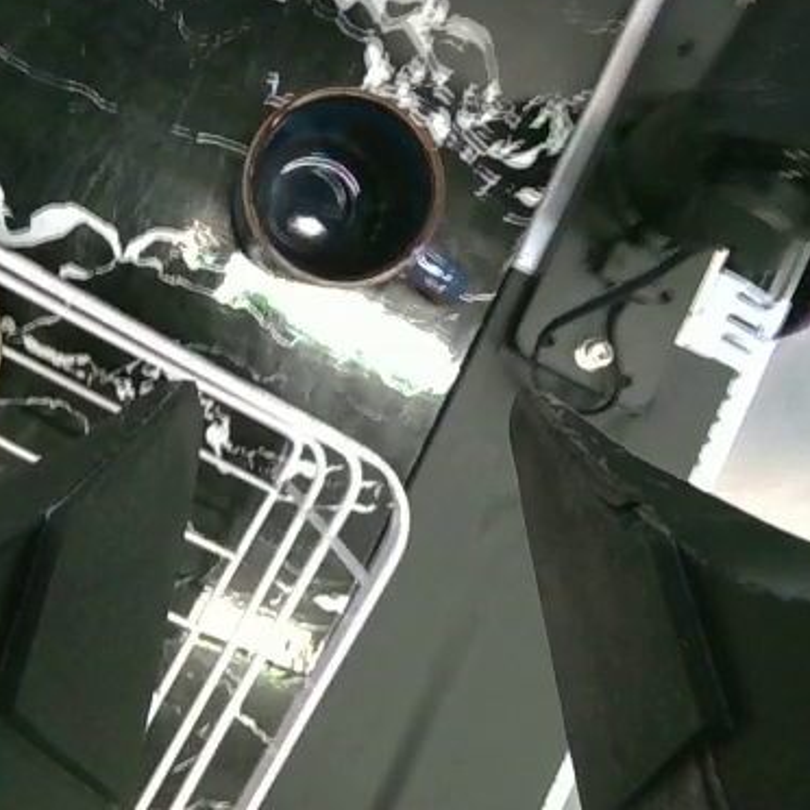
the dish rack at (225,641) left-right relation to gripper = left
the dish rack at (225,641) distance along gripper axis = 3 cm
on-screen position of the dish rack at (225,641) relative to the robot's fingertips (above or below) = below
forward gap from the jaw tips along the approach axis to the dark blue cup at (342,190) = 17 cm
